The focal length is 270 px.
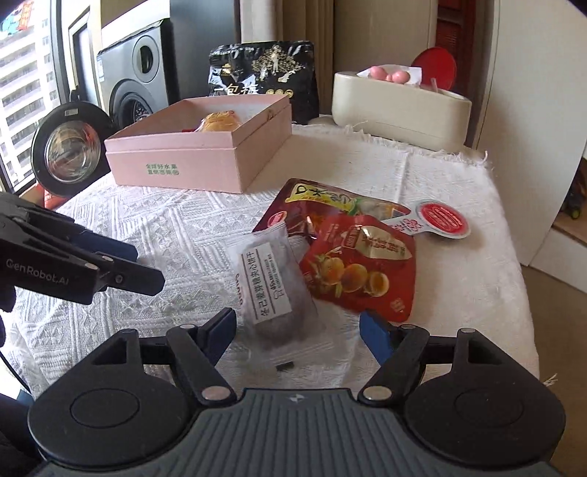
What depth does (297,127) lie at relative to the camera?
44.5 centimetres

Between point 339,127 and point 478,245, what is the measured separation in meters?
0.324

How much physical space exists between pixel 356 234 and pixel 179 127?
384 mm

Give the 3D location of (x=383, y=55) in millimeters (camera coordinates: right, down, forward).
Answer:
(270, -588, 661)

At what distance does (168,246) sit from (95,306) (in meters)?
0.083

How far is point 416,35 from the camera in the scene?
0.582 meters

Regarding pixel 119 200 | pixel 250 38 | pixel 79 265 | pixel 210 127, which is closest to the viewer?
pixel 79 265

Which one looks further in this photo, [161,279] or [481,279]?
[481,279]

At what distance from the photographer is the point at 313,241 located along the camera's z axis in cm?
19.9

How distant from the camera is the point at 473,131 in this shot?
784 millimetres

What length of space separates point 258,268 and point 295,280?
0.094 ft

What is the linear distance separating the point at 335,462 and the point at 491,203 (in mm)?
352

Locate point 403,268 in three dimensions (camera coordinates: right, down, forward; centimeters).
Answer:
(7.3, 1.4, 17.6)

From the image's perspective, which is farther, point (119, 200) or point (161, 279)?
point (119, 200)

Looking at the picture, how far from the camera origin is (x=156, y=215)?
0.253 metres

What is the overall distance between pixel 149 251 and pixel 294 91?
381 millimetres

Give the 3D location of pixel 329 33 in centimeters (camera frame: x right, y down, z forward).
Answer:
(9.7, -62.7, 62.3)

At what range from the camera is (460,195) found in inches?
11.30

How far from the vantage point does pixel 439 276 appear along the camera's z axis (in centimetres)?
19.3

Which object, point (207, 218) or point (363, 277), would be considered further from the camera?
point (207, 218)

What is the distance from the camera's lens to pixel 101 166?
107.4 cm

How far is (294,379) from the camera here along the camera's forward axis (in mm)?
136

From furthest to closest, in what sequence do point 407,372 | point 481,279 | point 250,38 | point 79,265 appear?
point 250,38
point 481,279
point 79,265
point 407,372
